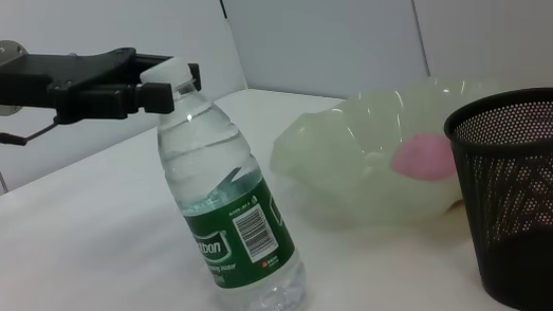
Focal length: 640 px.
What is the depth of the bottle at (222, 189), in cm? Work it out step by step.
Actual size ≈ 5.8 cm
Edges: (180, 208), (261, 173)
Size in the image = √((261 − 180)² + (208 − 173)²) = 88 px
Depth = focal length × actual size / size in the image = 640 × 5.8 / 88 = 42.2 cm
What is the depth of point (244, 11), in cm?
97.0
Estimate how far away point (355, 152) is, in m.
0.610
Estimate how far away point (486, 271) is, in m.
0.374
